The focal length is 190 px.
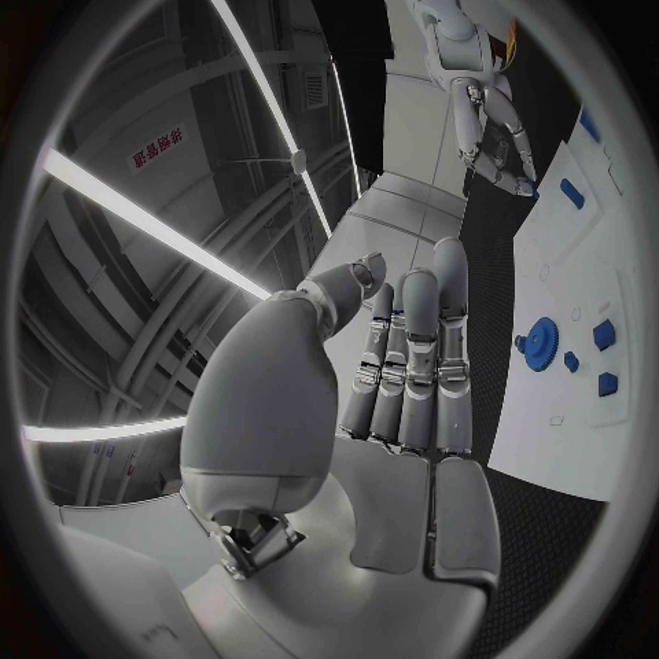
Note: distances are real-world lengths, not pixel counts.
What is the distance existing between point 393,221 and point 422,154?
622 millimetres

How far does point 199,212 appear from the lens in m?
1.426

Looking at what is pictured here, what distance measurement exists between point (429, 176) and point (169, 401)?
3.659 m

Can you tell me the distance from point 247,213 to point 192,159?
76.0 cm

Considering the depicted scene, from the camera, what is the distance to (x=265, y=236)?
2353mm

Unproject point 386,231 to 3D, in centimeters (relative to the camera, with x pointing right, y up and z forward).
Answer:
(48.9, 71.9, 158.4)

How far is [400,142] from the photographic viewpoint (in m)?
1.376

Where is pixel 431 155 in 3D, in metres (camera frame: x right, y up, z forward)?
(0.912, 1.285, 1.300)

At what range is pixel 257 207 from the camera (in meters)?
1.850

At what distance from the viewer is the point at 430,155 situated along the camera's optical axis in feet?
4.299

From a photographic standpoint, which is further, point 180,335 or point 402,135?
point 180,335

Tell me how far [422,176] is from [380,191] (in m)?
0.516

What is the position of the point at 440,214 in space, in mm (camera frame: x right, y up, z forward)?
(1133, 970, 1648)

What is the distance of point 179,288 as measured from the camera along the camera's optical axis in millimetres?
1364

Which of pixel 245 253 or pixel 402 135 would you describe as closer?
pixel 402 135

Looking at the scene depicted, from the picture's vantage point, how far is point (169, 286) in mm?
1399

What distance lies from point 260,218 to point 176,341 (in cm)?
156.5

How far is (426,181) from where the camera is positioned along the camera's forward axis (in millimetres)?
1554

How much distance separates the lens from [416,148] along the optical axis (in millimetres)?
1340

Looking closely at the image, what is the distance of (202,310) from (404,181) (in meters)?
2.730
